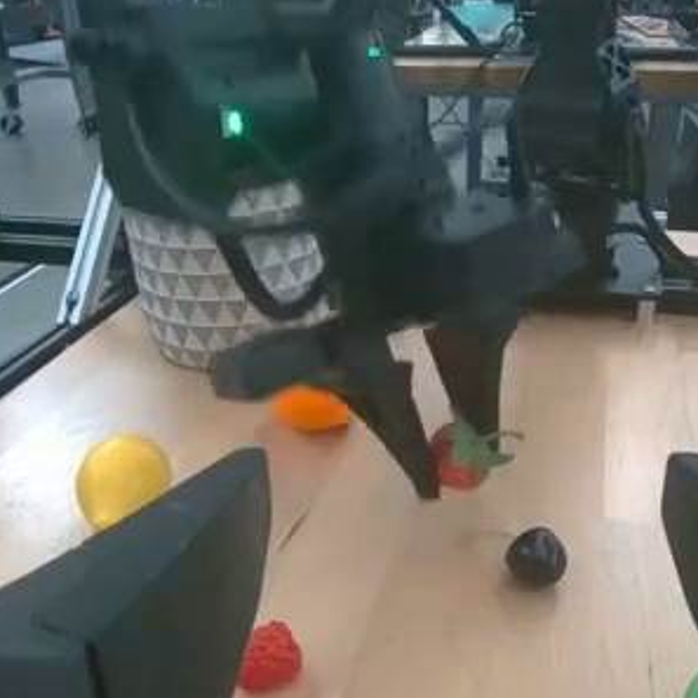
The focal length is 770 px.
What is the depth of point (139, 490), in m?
0.35
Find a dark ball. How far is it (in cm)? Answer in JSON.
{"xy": [537, 553], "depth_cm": 32.6}
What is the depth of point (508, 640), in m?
0.31
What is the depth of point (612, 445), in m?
0.42
